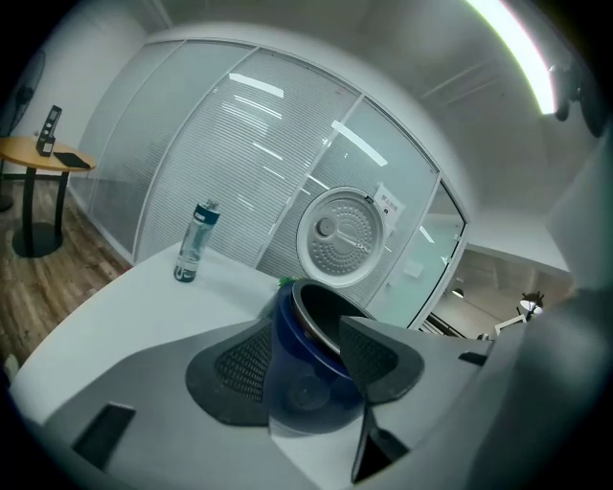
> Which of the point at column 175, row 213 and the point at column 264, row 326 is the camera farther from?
Looks like the point at column 175, row 213.
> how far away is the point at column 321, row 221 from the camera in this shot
Estimated at 13.3in.
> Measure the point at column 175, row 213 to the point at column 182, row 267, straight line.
Roughly 35.1in.
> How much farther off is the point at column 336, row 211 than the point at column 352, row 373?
Roughly 10.5in farther from the camera.
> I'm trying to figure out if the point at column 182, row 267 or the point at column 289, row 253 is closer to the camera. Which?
The point at column 182, row 267 is closer to the camera.
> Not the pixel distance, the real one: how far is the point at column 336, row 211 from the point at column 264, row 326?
12.4in or so.
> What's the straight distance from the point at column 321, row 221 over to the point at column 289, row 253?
roughly 30.5in
